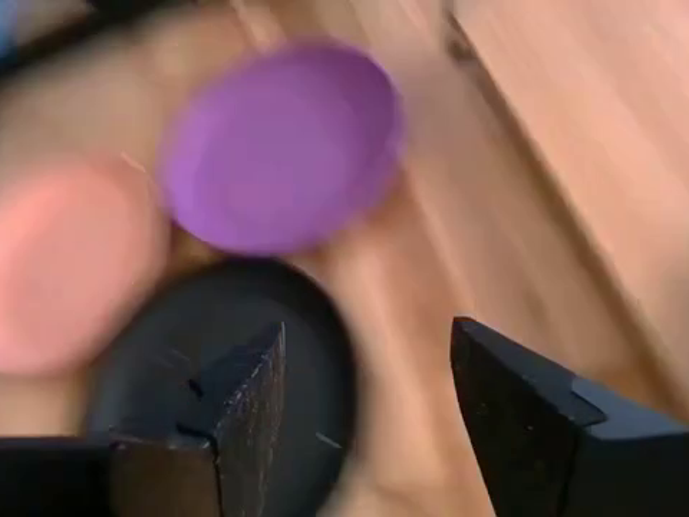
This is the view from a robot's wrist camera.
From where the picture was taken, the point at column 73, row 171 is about 41.4 cm away.
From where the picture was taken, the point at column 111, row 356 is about 30.6 cm away.
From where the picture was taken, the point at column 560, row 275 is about 28.8 cm away.
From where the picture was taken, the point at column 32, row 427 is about 33.4 cm away.
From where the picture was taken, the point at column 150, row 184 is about 40.6 cm away.
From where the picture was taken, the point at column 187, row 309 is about 32.0 cm away.
